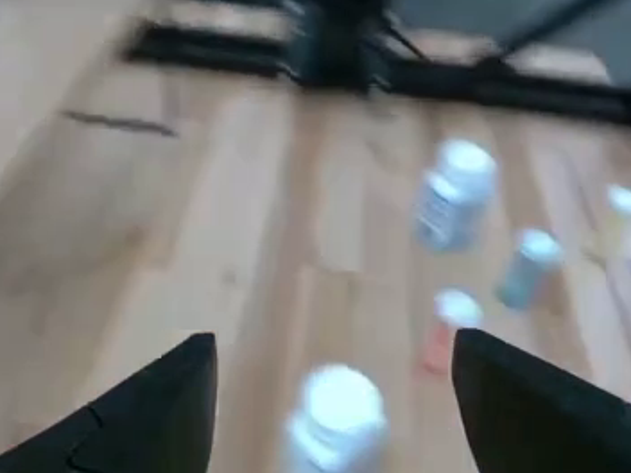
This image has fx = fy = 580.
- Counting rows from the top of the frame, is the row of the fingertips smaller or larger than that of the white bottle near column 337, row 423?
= Smaller
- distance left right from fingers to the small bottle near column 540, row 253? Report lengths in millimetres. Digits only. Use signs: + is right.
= 178
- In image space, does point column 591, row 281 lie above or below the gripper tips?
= Above
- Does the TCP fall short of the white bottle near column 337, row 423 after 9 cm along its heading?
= Yes
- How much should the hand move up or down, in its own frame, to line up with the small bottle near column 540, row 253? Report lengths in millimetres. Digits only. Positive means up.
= -87
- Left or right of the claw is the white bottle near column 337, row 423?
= right
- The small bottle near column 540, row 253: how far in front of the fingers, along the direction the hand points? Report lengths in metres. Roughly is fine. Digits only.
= 0.30
